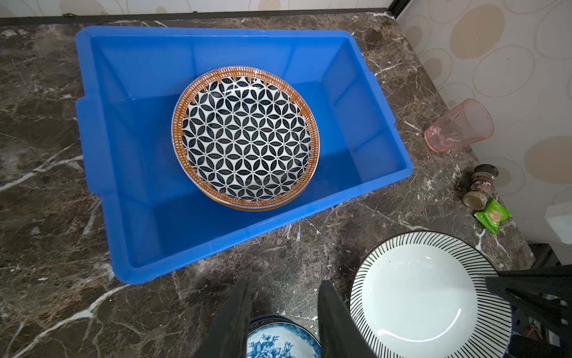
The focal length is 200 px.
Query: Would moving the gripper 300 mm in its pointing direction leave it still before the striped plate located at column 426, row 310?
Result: nope
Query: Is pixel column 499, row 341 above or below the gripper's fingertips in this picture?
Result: below
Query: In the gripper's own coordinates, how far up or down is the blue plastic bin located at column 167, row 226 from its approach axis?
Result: down 7.9 cm
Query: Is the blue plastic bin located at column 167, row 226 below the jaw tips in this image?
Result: nope
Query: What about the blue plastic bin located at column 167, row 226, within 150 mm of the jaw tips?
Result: nope
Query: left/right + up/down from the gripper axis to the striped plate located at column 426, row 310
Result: right 20.9 cm, down 20.1 cm
